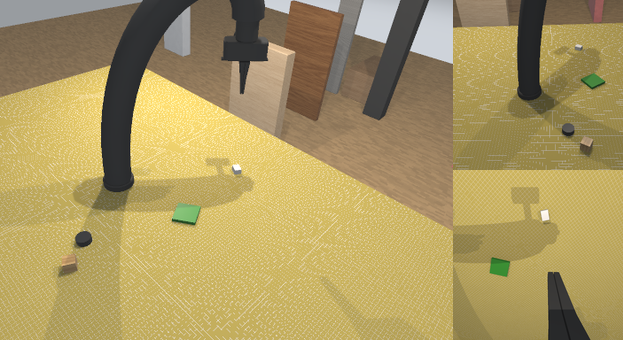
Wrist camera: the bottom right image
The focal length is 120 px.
If you measured straight from the tile seen at (499, 266) to the block seen at (545, 214) with a ruler, what would you get? A rough figure will do.

244 mm

Tell me how far into the scene the block seen at (545, 214) sits, measured from the camera. A rough figure will do.

348 mm

Distance between the point at (520, 232) and the point at (595, 213) please
A rough figure will do.

242 mm

